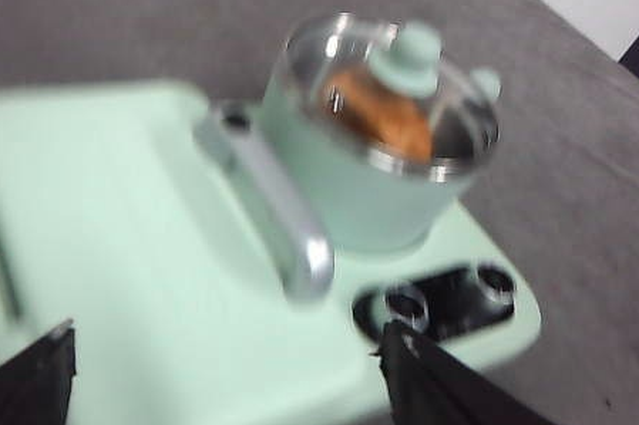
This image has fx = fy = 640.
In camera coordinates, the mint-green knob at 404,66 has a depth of 41.4cm.
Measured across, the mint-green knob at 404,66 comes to 4.3cm.
